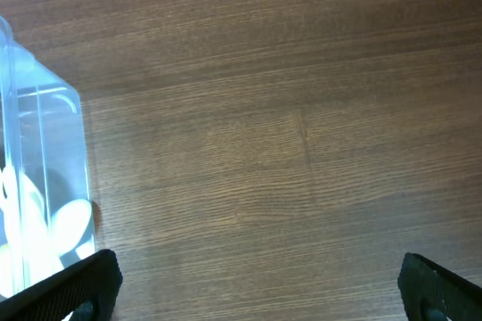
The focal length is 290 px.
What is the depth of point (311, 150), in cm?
28.0
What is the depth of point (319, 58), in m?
0.30
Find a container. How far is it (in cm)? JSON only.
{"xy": [34, 218], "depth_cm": 24.2}
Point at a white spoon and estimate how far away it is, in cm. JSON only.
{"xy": [70, 221], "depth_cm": 25.3}
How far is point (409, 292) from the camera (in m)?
0.09
